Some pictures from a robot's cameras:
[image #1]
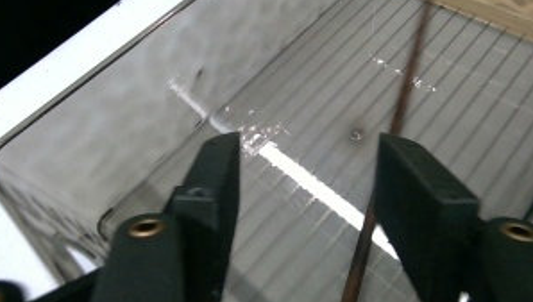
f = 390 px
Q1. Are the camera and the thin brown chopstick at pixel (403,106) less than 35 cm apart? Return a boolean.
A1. True

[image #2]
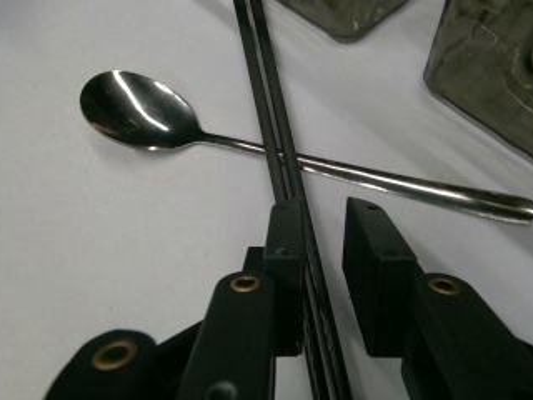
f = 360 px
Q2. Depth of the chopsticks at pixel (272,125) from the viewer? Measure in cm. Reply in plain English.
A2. I'd estimate 15.7 cm.

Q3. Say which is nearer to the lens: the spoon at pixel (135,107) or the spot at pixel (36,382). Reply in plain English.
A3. The spot at pixel (36,382), by the look of it.

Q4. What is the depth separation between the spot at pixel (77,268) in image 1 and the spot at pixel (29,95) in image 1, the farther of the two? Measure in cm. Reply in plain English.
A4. It's 13.5 cm farther away.

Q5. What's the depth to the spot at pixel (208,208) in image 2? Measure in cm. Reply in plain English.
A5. About 14.6 cm.

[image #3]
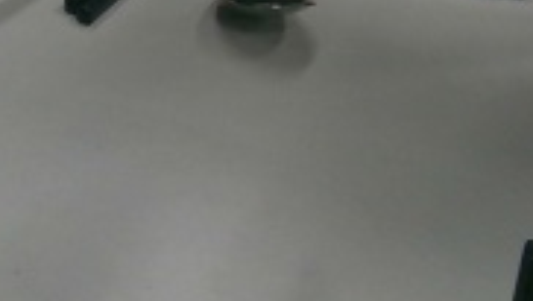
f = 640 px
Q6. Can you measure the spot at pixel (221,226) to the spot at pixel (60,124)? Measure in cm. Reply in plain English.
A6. I get 6.1 cm.

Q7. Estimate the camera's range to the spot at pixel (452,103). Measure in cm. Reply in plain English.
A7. Its depth is about 25.8 cm.

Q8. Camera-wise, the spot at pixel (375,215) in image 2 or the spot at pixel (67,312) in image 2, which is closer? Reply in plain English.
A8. The nearer one is the spot at pixel (375,215) in image 2.

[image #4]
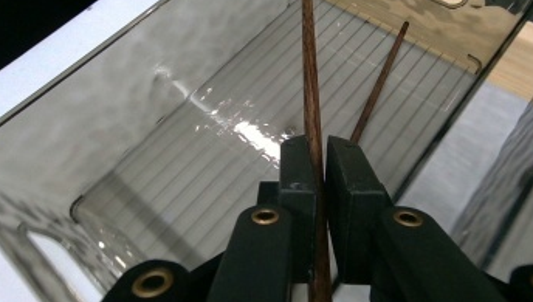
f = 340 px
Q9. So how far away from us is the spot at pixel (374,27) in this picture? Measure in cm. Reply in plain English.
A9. Depth: 24.8 cm.

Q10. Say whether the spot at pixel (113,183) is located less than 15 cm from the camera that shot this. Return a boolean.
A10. False

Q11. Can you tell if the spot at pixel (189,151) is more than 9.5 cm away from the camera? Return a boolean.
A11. True

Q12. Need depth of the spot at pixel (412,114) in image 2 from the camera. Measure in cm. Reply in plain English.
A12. The depth is 14.8 cm.

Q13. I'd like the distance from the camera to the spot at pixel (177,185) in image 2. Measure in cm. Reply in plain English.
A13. Somewhere near 15.4 cm.

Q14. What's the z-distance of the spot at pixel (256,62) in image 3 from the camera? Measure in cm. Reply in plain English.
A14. The camera is 24.5 cm from the spot at pixel (256,62) in image 3.

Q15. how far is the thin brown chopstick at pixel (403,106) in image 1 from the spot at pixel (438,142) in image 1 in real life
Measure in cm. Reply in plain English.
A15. Looks like 2.7 cm.

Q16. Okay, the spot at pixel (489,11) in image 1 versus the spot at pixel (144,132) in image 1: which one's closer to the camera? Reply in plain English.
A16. Pretty sure it's the spot at pixel (144,132) in image 1.

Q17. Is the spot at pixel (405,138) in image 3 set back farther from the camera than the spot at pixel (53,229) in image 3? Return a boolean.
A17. True

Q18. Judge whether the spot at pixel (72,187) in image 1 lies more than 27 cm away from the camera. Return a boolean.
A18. False

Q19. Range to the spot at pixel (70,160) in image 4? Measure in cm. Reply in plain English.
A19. Looks like 19.5 cm.

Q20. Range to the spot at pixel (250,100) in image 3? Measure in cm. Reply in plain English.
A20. 22.8 cm, roughly.

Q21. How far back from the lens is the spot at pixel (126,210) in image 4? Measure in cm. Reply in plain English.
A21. It's 21.0 cm away.

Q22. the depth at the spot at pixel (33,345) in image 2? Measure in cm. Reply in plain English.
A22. Around 13.4 cm.

